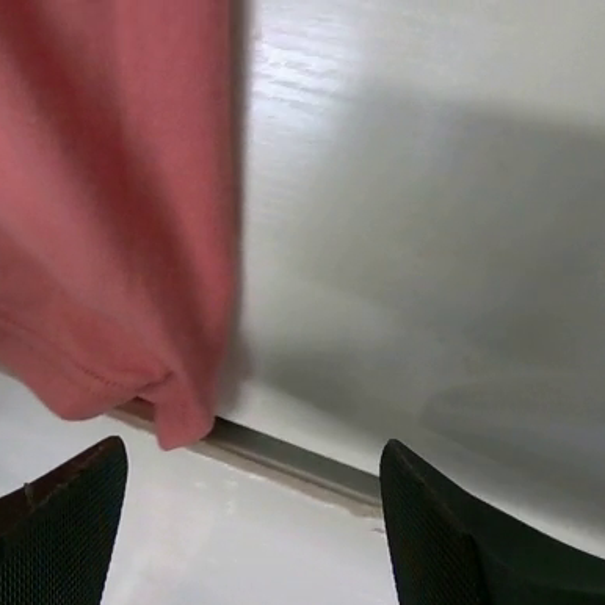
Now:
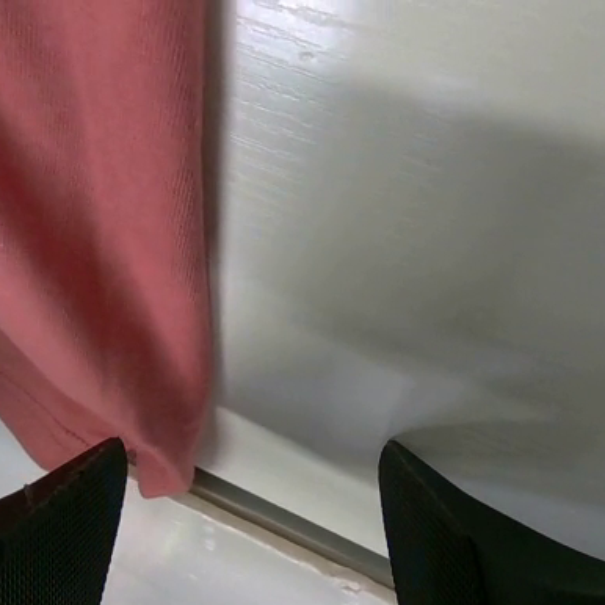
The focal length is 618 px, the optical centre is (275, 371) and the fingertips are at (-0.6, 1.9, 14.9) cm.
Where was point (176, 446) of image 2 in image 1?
[199, 368]
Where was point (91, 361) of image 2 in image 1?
[116, 256]
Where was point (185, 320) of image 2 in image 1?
[211, 226]
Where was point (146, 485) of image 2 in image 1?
[166, 431]
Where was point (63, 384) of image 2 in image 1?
[86, 291]
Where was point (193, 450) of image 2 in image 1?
[216, 382]
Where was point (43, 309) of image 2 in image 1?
[68, 192]
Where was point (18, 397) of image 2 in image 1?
[36, 347]
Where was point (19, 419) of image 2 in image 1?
[37, 372]
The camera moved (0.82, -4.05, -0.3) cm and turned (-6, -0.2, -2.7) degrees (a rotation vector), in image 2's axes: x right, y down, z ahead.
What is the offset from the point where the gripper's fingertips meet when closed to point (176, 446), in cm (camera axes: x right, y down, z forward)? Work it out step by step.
Same point in image 1: (199, 368)
Lens distortion: small
Without the rotation = (199, 368) rotated by (6, 0.2, 2.7) degrees = (202, 299)
Parallax in y = 299 − 446 = -147 px
Pixels from centre = 299 − 371 = -72 px
Depth = (focal length × move down − pixels from centre × move ahead) / parallax = (618 × (-4.05) − (-72) × (-0.3)) / (-147) = (-2502.9 − 21.6) / (-147) = -2524.5 / (-147) = 17.2 cm
Right of the camera = (x − centre x) × depth / focal length = (176 − 275) × 17.2 / 618 = -2.8 cm
Down from the camera = (y − centre y) × depth / focal length = (446 − 371) × 17.2 / 618 = 2.1 cm
Offset = (right, down, depth) − fingertips = (-2.8, 2.1, 17.2) − (-0.6, 1.9, 14.9) = (-2.2, 0.2, 2.3) cm
Between the fingers? maybe
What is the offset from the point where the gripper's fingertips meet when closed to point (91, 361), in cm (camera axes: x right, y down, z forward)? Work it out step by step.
Same point in image 1: (116, 256)
Lens distortion: small
Without the rotation = (116, 256) rotated by (6, 0.2, 2.7) degrees = (121, 180)
Parallax in y = 180 − 361 = -181 px
Pixels from centre = 180 − 371 = -191 px
Depth = (focal length × move down − pixels from centre × move ahead) / parallax = (618 × (-4.05) − (-191) × (-0.3)) / (-181) = (-2502.9 − 57.3) / (-181) = -2560.2 / (-181) = 14.1 cm
Right of the camera = (x − centre x) × depth / focal length = (91 − 275) × 14.1 / 618 = -4.2 cm
Down from the camera = (y − centre y) × depth / focal length = (361 − 371) × 14.1 / 618 = -0.2 cm
Offset = (right, down, depth) − fingertips = (-4.2, -0.2, 14.1) − (-0.6, 1.9, 14.9) = (-3.6, -2.1, -0.8) cm
Between the fingers? no
